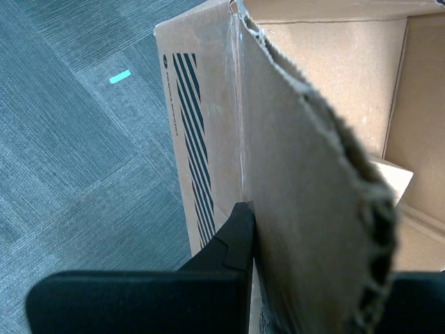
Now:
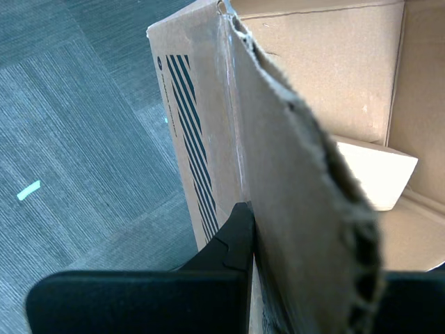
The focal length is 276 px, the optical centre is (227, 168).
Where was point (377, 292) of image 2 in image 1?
on the gripper
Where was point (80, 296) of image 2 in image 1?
on the gripper
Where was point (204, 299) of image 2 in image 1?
on the gripper
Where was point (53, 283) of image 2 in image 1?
on the gripper
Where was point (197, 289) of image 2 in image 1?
on the gripper
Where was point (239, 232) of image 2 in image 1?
on the gripper
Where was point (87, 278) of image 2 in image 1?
on the gripper
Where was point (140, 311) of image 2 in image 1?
on the gripper
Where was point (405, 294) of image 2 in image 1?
on the gripper
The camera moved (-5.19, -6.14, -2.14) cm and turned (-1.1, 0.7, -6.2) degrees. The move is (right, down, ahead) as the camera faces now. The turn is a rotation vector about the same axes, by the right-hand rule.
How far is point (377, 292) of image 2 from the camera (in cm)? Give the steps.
Same point in image 1: it moves with the camera, so can't triangulate
Estimated depth ≈ 3.6 cm
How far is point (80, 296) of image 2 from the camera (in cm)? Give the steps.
Same point in image 1: it moves with the camera, so can't triangulate
Estimated depth ≈ 3.5 cm
